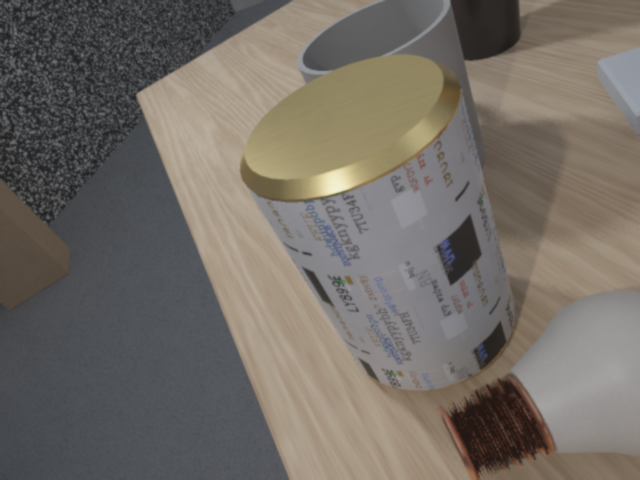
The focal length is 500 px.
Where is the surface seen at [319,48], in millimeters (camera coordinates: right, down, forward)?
(0, -108, 281)

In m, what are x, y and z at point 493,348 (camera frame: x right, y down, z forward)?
(0.066, 0.041, 0.188)

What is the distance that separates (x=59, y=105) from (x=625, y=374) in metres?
2.587

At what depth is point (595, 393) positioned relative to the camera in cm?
13.4

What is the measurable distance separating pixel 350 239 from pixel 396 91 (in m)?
0.047

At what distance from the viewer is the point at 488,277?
0.560 feet

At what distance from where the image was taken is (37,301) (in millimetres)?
1718

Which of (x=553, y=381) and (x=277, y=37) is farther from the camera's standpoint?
(x=277, y=37)

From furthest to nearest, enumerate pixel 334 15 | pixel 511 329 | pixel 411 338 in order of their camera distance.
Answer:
1. pixel 334 15
2. pixel 511 329
3. pixel 411 338

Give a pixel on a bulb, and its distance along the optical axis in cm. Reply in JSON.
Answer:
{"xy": [560, 391], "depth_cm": 13.9}

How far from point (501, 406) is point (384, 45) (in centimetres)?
22.2

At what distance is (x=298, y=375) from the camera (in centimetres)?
22.9

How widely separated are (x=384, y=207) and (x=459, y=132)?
31 mm

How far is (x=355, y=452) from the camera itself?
19.2cm

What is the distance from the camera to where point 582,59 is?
32.1 centimetres

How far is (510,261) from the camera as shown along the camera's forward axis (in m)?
0.228

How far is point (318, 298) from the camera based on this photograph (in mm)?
182

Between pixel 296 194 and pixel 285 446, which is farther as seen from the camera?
pixel 285 446
